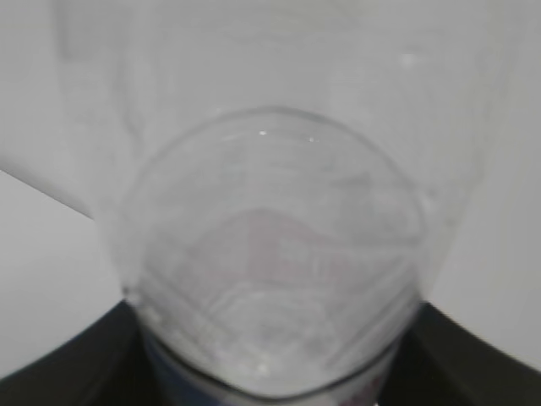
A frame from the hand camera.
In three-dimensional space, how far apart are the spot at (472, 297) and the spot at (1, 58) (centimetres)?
Approximately 51.6 centimetres
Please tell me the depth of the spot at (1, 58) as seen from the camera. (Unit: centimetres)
Approximately 43.4 centimetres
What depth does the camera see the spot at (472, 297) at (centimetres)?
Approximately 36.7 centimetres
